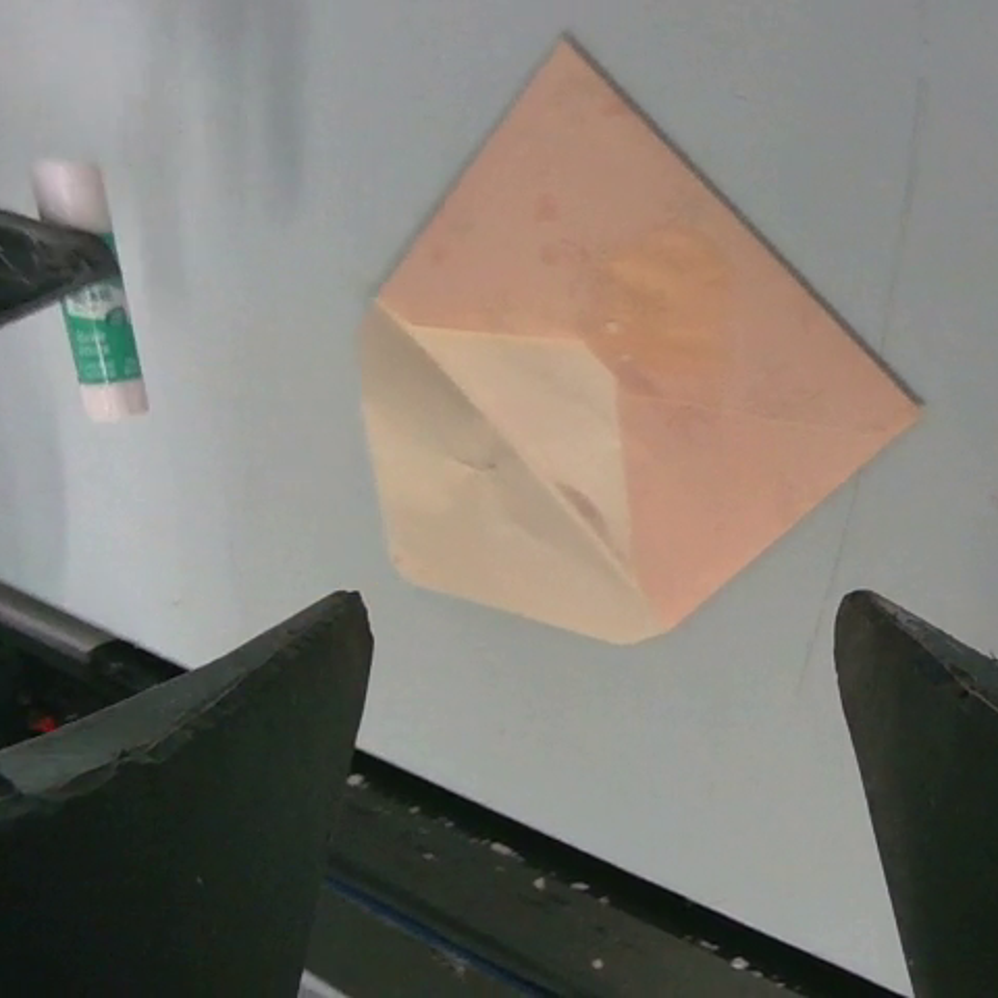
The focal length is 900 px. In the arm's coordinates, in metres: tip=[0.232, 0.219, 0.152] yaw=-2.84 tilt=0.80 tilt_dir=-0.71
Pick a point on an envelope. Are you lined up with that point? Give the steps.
Envelope: at (628, 404)
Where the gripper would land if it went straight down: (826, 462)
Offset right in the image ~ -0.066 m
Offset up in the image ~ 0.014 m
Image right, in the arm's axes = (cos(yaw), sin(yaw)) = (cos(-2.84), sin(-2.84)) = (-0.955, -0.297)
Image up, in the arm's axes = (-sin(yaw), cos(yaw)) = (0.297, -0.955)
Move = offset right * image right + offset up * image up = -0.066 * (-0.955, -0.297) + 0.014 * (0.297, -0.955) = (0.067, 0.006) m
Target = tip + move = (0.232, 0.219) + (0.067, 0.006) = (0.299, 0.225) m
Length of the move = sqrt(0.067**2 + 0.006**2) = 0.067 m
Lined up (within 0.02 m)? 0.067 >= 0.02, so no
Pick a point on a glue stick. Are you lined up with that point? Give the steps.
Glue stick: at (65, 181)
Where the gripper would land if it went straight down: (826, 462)
Offset right in the image ~ -0.214 m
Offset up in the image ~ 0.083 m
Image right, in the arm's axes = (cos(yaw), sin(yaw)) = (cos(-2.84), sin(-2.84)) = (-0.955, -0.297)
Image up, in the arm's axes = (-sin(yaw), cos(yaw)) = (0.297, -0.955)
Move = offset right * image right + offset up * image up = -0.214 * (-0.955, -0.297) + 0.083 * (0.297, -0.955) = (0.229, -0.016) m
Target = tip + move = (0.232, 0.219) + (0.229, -0.016) = (0.461, 0.203) m
Length of the move = sqrt(0.229**2 + (-0.016)**2) = 0.230 m
Lined up (within 0.02 m)? 0.230 >= 0.02, so no
